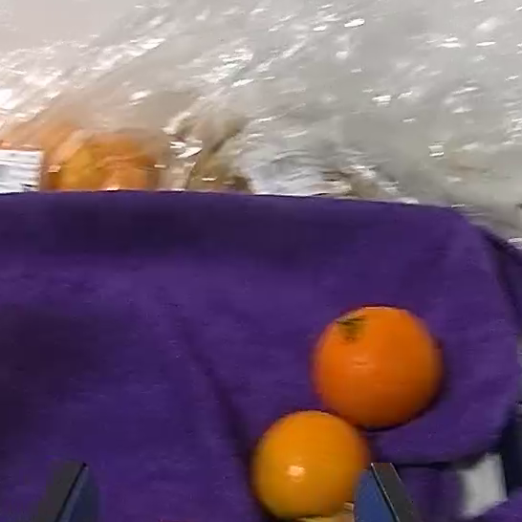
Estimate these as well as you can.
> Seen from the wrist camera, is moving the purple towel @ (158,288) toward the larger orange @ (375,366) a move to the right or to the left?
right
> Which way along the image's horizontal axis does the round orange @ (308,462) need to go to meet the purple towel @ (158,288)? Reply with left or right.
left
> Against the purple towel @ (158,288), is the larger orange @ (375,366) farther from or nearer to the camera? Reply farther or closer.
closer
